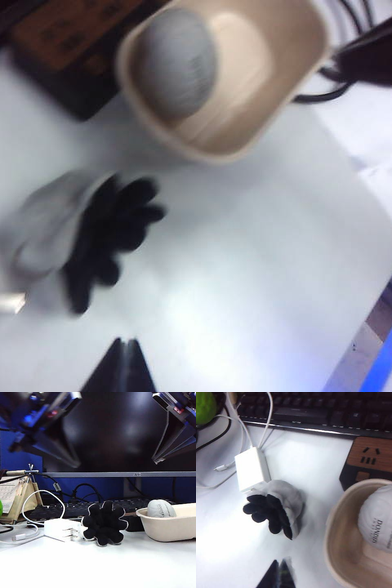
Q1. Measure the sideways offset of the octopus at (86, 232) from the jaws. (Unit: centimetres) Just the number. Count left as positive.
A1. +3.0

